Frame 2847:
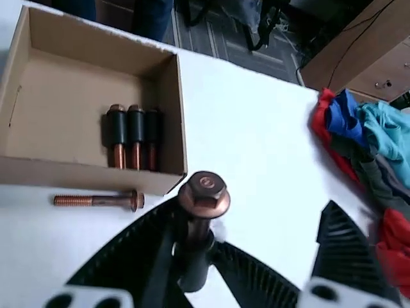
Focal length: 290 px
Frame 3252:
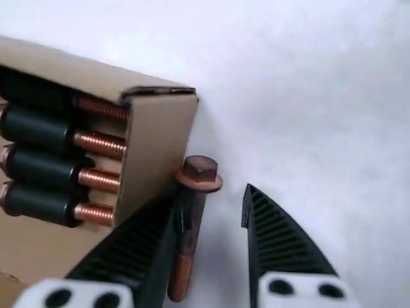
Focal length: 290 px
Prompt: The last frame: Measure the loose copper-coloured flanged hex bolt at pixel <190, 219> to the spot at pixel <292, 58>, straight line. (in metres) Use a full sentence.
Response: distance from the loose copper-coloured flanged hex bolt at pixel <190, 219> to the spot at pixel <292, 58> is roughly 0.079 m

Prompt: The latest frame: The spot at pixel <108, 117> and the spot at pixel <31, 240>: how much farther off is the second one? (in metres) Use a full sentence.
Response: Measured from the camera, the spot at pixel <31, 240> sits behind the spot at pixel <108, 117> by 0.041 m.

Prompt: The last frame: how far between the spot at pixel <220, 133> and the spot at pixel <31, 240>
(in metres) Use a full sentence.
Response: Measured point to point, the spot at pixel <220, 133> and the spot at pixel <31, 240> are 0.138 m apart.

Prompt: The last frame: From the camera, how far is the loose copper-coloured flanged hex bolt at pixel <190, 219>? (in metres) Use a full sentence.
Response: From where the picture was taken, the loose copper-coloured flanged hex bolt at pixel <190, 219> is about 0.125 m away.

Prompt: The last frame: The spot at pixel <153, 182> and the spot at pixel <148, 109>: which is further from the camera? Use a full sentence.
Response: Between the spot at pixel <153, 182> and the spot at pixel <148, 109>, the greater distance from the camera belongs to the spot at pixel <153, 182>.

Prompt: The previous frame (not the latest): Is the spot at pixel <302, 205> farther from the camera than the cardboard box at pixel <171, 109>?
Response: Yep

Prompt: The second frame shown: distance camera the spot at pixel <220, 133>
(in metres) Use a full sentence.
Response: By my estimate, the spot at pixel <220, 133> is 0.131 m from the camera.

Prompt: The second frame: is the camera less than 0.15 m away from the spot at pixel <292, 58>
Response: Yep

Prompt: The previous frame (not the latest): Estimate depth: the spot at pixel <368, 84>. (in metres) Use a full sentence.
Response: Seen from the camera, the spot at pixel <368, 84> lies at a depth of 1.671 m.

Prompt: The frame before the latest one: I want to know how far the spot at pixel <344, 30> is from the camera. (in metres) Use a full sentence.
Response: The depth at the spot at pixel <344, 30> is 1.723 m.

